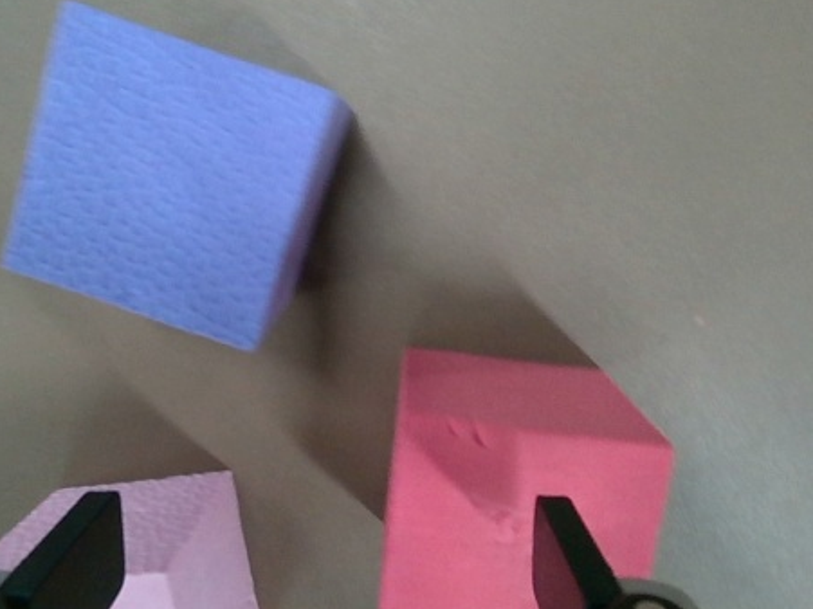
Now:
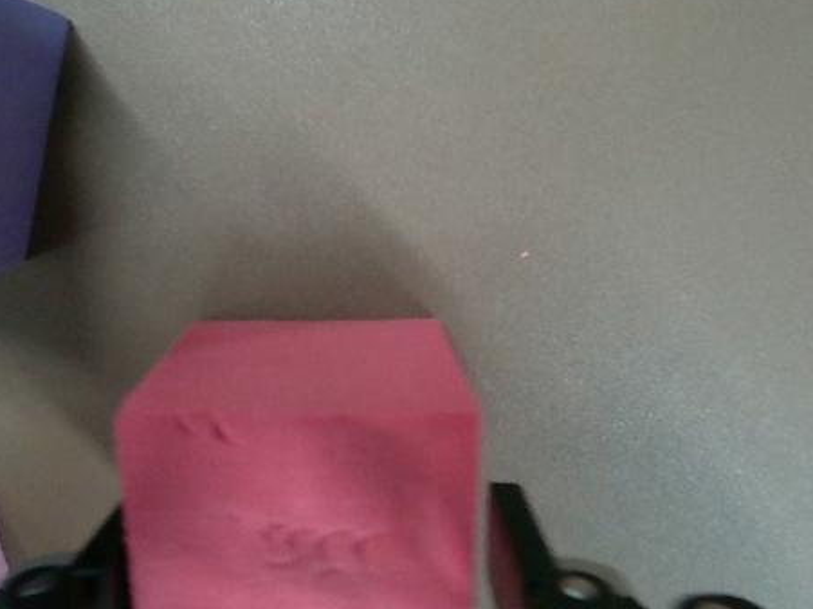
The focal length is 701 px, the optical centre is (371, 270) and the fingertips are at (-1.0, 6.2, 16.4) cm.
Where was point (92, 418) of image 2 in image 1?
[324, 426]
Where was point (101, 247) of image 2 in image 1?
[347, 290]
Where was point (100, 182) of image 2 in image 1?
[354, 238]
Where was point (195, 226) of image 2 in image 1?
[412, 277]
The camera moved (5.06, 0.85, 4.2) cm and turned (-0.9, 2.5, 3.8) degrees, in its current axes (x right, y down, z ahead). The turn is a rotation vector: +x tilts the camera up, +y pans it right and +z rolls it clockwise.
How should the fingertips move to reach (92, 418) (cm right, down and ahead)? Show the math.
Match in image 1: (324, 426)
Lens distortion: small
With the camera's turn undone = (324, 426) rotated by (0.9, -2.5, -3.8) degrees = (304, 419)
Disparity in x = 304 - 92 = 212 px
Pixels from centre = 304 - 371 = -67 px
Depth = (focal length · move right - pixels from centre · move ahead) / disparity = (701 · 5.06 - (-67) · 4.2) / 212 = (3547.06 - (-281.4)) / 212 = 3828.46 / 212 = 18.1 cm
Right of the camera = (x - centre x) · depth / focal length = (92 - 371) · 18.1 / 701 = -7.2 cm
Down from the camera = (y - centre y) · depth / focal length = (418 - 270) · 18.1 / 701 = 3.8 cm
Offset = (right, down, depth) - fingertips = (-7.2, 3.8, 18.1) - (-1.0, 6.2, 16.4) = (-6.2, -2.4, 1.7) cm
Between the fingers? no
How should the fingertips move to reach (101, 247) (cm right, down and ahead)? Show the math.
Match in image 1: (347, 290)
Lens distortion: small
With the camera's turn undone = (347, 290) rotated by (0.9, -2.5, -3.8) degrees = (317, 282)
Disparity in x = 317 - 101 = 216 px
Pixels from centre = 317 - 371 = -54 px
Depth = (focal length · move right - pixels from centre · move ahead) / disparity = (701 · 5.06 - (-54) · 4.2) / 216 = (3547.06 - (-226.8)) / 216 = 3773.86 / 216 = 17.5 cm
Right of the camera = (x - centre x) · depth / focal length = (101 - 371) · 17.5 / 701 = -6.7 cm
Down from the camera = (y - centre y) · depth / focal length = (247 - 270) · 17.5 / 701 = -0.6 cm
Offset = (right, down, depth) - fingertips = (-6.7, -0.6, 17.5) - (-1.0, 6.2, 16.4) = (-5.7, -6.8, 1.1) cm
Between the fingers? no
